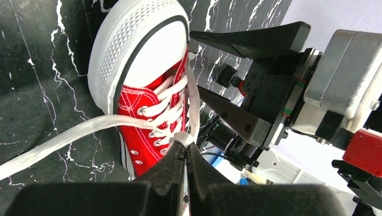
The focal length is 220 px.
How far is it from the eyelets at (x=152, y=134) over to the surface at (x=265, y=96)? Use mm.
104 mm
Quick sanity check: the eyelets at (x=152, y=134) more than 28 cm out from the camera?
no
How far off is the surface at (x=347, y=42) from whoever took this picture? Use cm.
13.6 cm
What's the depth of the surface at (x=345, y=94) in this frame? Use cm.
13.5 cm
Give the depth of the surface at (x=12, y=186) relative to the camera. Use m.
0.157 m
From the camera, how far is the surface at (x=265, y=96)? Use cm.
19.3 cm
